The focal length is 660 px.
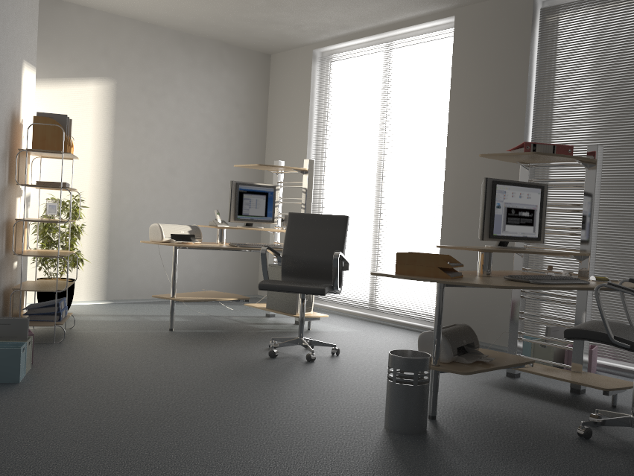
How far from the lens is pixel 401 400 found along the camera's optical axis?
3.15 meters

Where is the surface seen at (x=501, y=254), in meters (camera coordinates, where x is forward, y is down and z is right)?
(5.58, 0.14, 1.56)

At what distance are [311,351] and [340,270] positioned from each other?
0.68 meters

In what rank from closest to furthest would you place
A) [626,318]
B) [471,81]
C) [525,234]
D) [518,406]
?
[518,406] → [525,234] → [626,318] → [471,81]

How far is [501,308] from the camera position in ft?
18.2

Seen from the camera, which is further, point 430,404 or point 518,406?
point 518,406

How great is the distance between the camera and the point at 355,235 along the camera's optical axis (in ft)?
23.0

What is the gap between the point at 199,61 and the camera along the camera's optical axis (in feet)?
24.6

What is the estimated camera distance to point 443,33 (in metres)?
6.22

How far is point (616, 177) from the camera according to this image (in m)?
4.92

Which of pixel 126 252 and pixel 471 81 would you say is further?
pixel 126 252

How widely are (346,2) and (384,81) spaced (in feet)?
3.57

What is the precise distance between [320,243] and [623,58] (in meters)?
2.65

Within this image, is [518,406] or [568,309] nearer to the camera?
[518,406]

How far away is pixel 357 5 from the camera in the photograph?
6093 millimetres

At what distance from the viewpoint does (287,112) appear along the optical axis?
785 centimetres

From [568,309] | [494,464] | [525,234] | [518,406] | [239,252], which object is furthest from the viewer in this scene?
[239,252]

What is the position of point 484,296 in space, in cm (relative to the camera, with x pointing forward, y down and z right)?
(569, 50, 145)

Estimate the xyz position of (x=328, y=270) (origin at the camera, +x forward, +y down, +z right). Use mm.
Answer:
(5009, 243, 85)

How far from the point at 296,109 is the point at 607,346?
14.3 feet

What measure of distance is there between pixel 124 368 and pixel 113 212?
314 cm

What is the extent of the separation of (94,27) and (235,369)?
166 inches

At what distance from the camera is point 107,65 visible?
6812 millimetres
